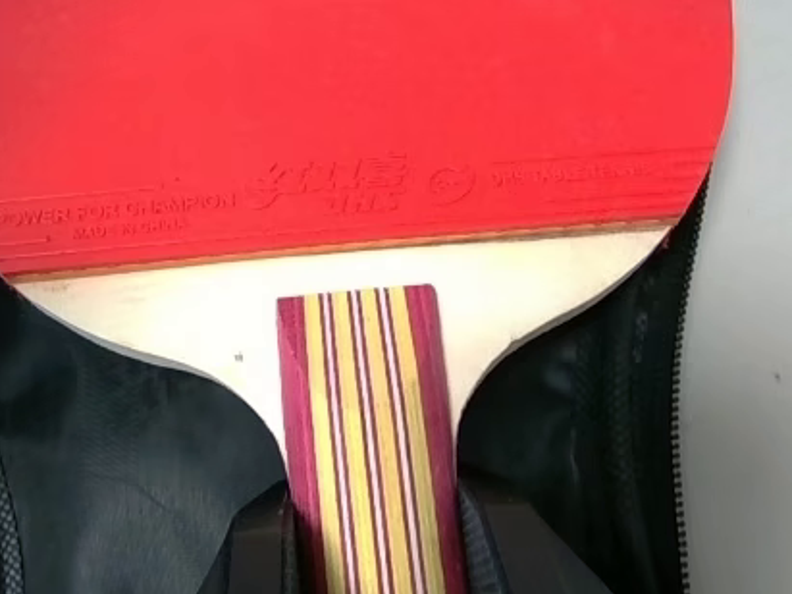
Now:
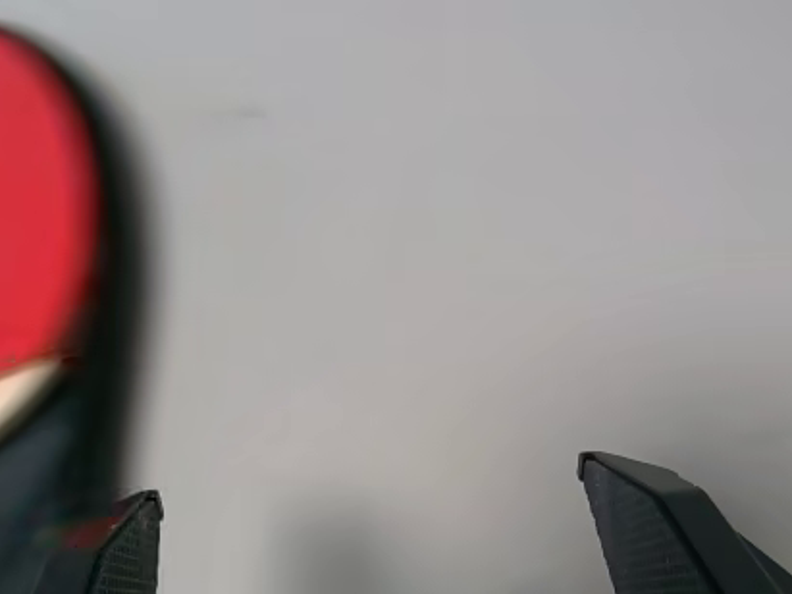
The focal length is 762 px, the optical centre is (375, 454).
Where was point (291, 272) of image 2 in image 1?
out of view
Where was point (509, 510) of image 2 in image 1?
out of view
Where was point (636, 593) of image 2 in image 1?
on the gripper
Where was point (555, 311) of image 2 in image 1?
out of view
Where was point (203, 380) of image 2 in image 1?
[782, 288]
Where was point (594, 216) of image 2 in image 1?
out of view
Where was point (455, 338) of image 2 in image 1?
out of view
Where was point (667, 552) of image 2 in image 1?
on the gripper
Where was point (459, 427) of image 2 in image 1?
out of view
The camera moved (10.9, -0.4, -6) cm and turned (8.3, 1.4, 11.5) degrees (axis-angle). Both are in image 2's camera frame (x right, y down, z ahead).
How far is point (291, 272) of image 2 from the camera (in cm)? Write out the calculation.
Match in image 1: out of view, so can't triangulate
Depth ≈ 20.5 cm
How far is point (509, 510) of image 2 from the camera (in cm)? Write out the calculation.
Match in image 1: out of view, so can't triangulate
Depth ≈ 18.0 cm
